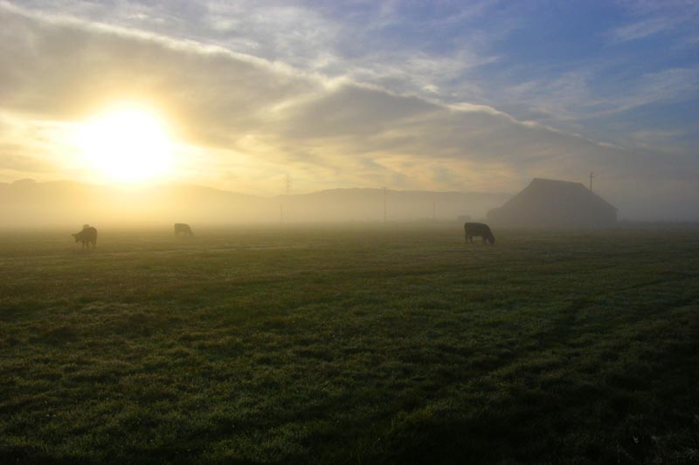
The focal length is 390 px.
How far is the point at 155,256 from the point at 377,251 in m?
19.6

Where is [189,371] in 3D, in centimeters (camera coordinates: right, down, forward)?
(-390, 338, 950)

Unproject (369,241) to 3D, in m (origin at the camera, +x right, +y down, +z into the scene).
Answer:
(2.60, 1.16, 51.66)

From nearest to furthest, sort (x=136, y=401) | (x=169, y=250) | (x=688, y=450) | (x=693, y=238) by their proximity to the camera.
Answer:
(x=688, y=450), (x=136, y=401), (x=169, y=250), (x=693, y=238)

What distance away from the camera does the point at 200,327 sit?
13188 mm

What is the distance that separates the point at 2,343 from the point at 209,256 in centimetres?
2175

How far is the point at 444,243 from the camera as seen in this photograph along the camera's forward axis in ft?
156

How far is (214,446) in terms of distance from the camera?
6414 millimetres

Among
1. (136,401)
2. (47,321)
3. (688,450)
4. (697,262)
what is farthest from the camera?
(697,262)

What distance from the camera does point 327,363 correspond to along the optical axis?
9.82 meters

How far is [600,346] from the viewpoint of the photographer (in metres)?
11.0

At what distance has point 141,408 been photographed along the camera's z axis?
7.57 meters

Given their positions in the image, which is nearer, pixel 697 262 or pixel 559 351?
pixel 559 351

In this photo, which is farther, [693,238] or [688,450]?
[693,238]

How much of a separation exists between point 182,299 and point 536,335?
45.9 ft

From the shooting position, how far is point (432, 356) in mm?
10297

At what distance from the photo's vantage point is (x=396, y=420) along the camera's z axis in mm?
7219

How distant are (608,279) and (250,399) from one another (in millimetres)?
21790

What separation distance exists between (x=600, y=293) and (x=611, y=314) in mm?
4237

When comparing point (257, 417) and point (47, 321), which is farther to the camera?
point (47, 321)

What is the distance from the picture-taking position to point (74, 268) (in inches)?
987

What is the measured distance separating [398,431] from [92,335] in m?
10.5

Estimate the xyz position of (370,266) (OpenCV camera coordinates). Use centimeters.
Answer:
(150, 239, 2733)
